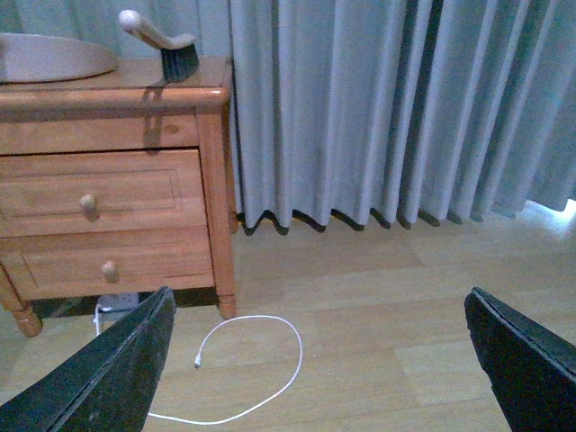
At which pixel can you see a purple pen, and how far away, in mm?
The camera can't see the purple pen from here.
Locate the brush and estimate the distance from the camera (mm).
<166, 49>, 566 millimetres
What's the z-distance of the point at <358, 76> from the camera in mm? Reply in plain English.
Relative to the camera, the point at <358, 76> sits at a depth of 869 millimetres.
